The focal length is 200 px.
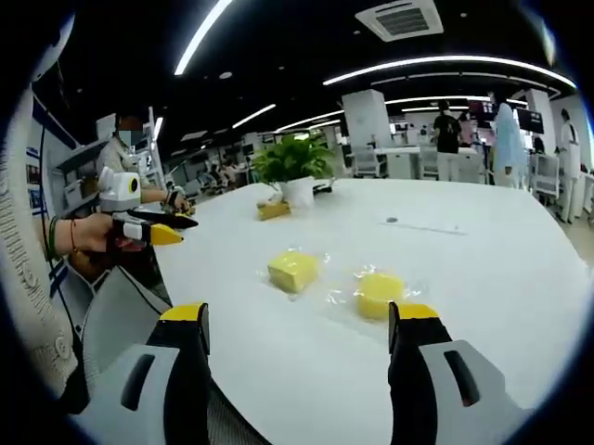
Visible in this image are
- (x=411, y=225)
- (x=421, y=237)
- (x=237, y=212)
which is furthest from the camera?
(x=237, y=212)

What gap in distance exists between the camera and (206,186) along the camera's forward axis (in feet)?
16.866

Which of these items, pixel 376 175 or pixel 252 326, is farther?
pixel 376 175

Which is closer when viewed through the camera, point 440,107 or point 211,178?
point 440,107

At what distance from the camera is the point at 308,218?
729mm

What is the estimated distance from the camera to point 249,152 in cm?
536.3

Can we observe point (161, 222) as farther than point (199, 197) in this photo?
No

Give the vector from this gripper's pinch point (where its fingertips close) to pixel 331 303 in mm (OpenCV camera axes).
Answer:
(46, 90, 185)

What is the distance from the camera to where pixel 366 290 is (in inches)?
10.83

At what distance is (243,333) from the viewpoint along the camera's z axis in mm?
279

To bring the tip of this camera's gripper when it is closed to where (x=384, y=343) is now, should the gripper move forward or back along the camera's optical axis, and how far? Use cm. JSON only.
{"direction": "forward", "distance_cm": 8.2}

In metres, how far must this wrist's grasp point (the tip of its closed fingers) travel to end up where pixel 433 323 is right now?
0.080

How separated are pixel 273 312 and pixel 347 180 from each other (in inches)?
42.72

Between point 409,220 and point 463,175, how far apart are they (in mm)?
2588

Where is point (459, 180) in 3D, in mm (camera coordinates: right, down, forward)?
(2308, -560, 2059)

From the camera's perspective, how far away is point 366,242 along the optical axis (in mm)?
481

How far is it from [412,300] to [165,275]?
65.4 cm

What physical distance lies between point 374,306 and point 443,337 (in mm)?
213

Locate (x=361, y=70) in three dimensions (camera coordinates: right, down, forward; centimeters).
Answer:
(130.8, -309.2, 305.3)

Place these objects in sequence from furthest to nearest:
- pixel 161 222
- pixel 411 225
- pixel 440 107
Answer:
pixel 440 107, pixel 411 225, pixel 161 222

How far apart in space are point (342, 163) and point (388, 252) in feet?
15.437

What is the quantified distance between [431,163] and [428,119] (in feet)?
10.366

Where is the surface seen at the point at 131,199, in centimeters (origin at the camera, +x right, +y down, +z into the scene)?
(-27.9, -3.3, 23.7)

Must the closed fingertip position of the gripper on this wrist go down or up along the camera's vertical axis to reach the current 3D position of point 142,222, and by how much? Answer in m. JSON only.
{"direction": "up", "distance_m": 0.050}

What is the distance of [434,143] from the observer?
7.166 ft

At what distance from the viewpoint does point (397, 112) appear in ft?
15.814

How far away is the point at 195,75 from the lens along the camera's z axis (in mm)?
2356
